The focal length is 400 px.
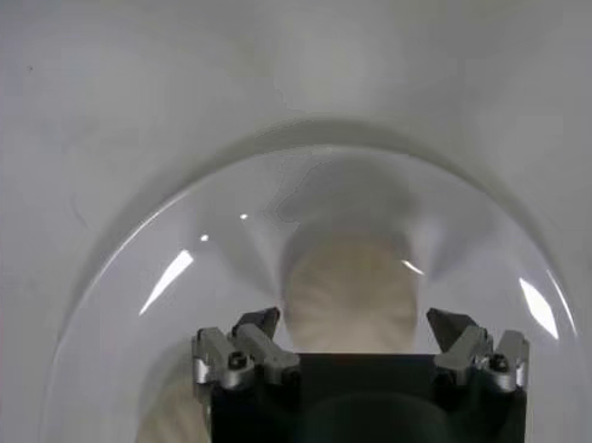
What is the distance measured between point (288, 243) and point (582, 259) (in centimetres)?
20.5

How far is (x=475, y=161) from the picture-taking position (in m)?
0.257

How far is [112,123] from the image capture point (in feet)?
0.847

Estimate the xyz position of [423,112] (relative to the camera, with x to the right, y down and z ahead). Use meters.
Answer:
(0.086, -0.073, 0.258)

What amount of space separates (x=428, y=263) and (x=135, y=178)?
192mm

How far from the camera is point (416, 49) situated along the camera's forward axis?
0.847ft

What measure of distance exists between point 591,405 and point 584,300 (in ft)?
0.223

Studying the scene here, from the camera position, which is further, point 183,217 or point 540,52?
point 540,52

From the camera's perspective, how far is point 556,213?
256 millimetres

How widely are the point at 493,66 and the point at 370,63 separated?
8.6 cm

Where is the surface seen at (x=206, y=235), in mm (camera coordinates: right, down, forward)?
(-51, 8, 237)

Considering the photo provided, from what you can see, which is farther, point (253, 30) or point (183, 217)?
point (253, 30)

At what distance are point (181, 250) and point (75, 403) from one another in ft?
0.332

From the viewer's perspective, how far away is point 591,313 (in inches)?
10.04

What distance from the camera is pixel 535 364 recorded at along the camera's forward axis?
242 millimetres

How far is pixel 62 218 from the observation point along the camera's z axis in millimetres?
257

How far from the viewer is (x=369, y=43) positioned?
25.8 centimetres

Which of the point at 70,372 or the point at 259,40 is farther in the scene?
the point at 259,40

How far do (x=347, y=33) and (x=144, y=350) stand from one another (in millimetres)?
236

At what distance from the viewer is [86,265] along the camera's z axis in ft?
0.842

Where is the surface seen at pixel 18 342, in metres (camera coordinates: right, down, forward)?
(-0.167, 0.074, 0.256)
